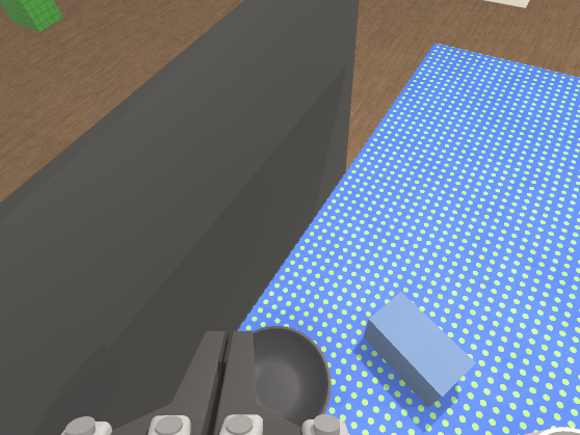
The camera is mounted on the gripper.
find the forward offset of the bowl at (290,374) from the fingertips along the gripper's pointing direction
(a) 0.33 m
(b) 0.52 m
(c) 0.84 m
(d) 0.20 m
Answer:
a
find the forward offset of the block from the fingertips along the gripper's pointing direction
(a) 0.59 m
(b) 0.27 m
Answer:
b
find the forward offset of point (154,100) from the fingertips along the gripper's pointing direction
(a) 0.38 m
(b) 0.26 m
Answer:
a
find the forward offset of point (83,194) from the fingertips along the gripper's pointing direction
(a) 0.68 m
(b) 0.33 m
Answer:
b
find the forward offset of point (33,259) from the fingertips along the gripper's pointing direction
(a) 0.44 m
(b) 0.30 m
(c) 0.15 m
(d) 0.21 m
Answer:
b
